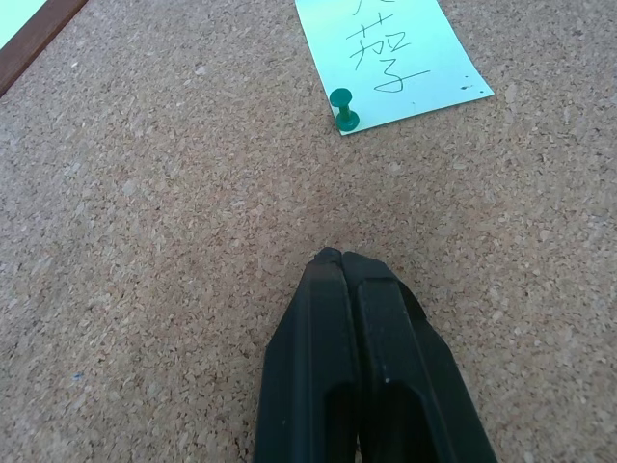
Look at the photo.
What's the depth of the green pushpin at x=341, y=108 in this frame?
Options: 0.165 metres | 0.117 metres | 0.325 metres | 0.231 metres
Answer:
0.117 metres
What's the spatial distance between the surface at x=458, y=117 and the green pushpin at x=341, y=108?
Options: 0.306 metres | 0.076 metres | 0.038 metres | 0.152 metres
Answer:
0.038 metres
Quick one: depth of the surface at x=117, y=381?
Options: 0.101 metres | 0.357 metres | 0.190 metres | 0.671 metres
Answer:
0.101 metres
In terms of distance from the camera, does the surface at x=9, y=72 exceed the surface at x=274, y=247?
Options: Yes | No
Answer:
Yes
Can you tell how far the surface at x=242, y=58 is from the camera?
Options: 0.072 metres | 0.290 metres | 0.145 metres
Answer:
0.145 metres
From the camera's point of view, is the surface at x=458, y=117 more than 0.07 metres away?
Options: No | Yes
Answer:
Yes
Could you work out the distance between the surface at x=439, y=56 and the surface at x=9, y=72?
Options: 0.782 metres | 0.176 metres | 0.083 metres | 0.371 metres
Answer:
0.176 metres
How far into the scene is the surface at x=439, y=56, counting from the camera?
Options: 0.132 metres | 0.063 metres
Answer:
0.132 metres
